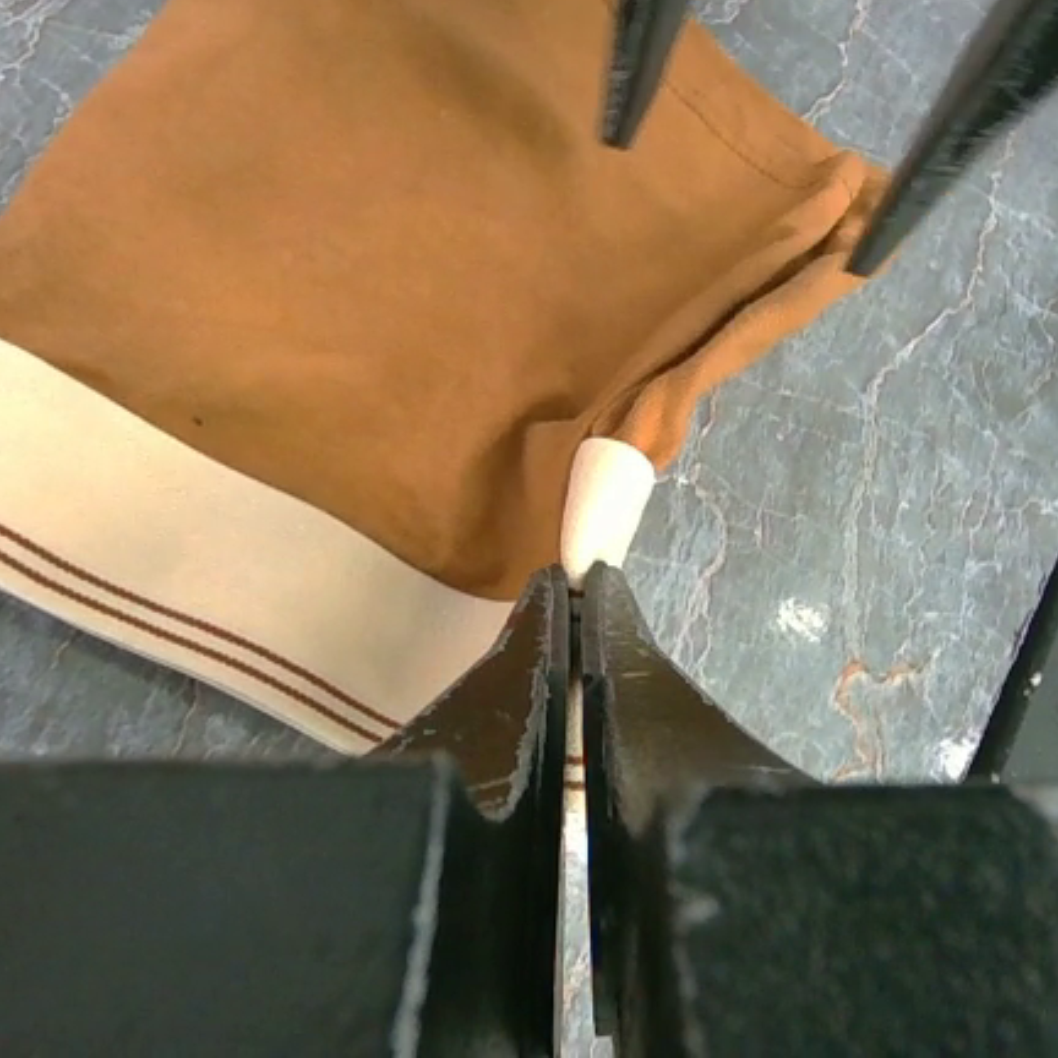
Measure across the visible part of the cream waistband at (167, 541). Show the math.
Physical span ≈ 3.5 cm
Edge pixels: (117, 643), (209, 459)
Apparent span = √((209 - 117)² + (643 - 459)²) = 206 px
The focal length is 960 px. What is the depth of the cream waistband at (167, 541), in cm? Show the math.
Depth = focal length × physical span / apparent span = 960 × 3.5 / 206 = 16.3 cm
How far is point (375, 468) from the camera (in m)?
0.18
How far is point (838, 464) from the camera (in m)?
0.25
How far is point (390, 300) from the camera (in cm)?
19.5
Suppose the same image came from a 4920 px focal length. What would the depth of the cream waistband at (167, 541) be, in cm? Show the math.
Depth = focal length × physical span / apparent span = 4920 × 3.5 / 206 = 83.6 cm
